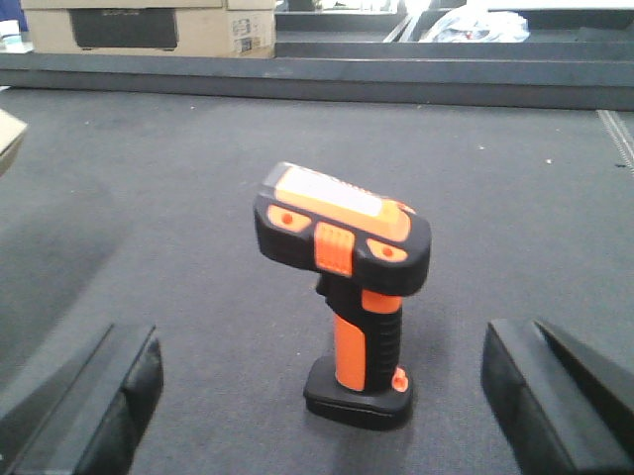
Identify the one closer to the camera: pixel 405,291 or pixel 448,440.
Pixel 405,291

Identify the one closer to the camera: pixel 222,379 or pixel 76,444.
Pixel 76,444

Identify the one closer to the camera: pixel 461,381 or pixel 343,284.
Pixel 343,284

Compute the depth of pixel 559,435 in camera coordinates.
77 mm

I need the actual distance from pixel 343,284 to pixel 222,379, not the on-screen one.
160 mm

